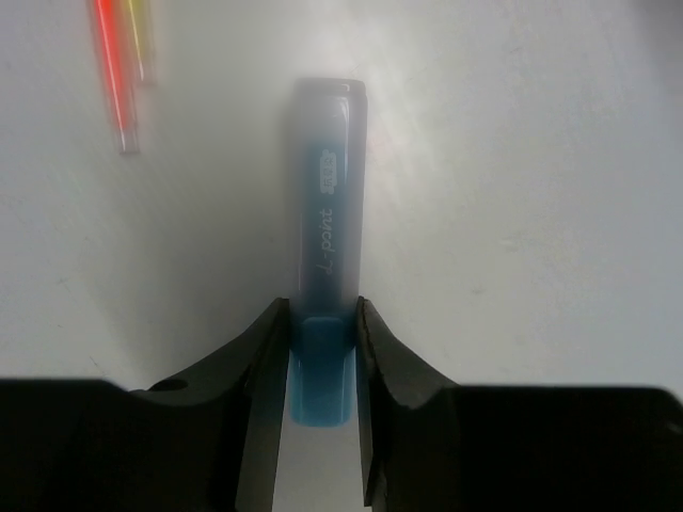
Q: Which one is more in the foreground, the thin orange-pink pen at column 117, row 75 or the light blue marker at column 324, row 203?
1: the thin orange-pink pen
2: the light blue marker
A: 2: the light blue marker
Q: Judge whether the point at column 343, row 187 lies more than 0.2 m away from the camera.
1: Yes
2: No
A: 2: No
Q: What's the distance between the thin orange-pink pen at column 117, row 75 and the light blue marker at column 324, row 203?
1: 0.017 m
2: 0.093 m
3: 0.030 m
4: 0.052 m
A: 2: 0.093 m
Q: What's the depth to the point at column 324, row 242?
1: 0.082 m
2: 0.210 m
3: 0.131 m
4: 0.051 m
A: 3: 0.131 m
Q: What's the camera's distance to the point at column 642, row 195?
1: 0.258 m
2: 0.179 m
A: 2: 0.179 m
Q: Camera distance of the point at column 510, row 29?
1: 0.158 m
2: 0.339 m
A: 1: 0.158 m
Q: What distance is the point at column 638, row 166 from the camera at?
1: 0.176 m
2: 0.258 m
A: 1: 0.176 m
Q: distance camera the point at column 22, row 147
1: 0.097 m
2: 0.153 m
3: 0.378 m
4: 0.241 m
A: 2: 0.153 m
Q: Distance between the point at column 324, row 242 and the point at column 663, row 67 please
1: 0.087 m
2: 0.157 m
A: 2: 0.157 m
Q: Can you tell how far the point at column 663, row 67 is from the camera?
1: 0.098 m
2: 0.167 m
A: 2: 0.167 m
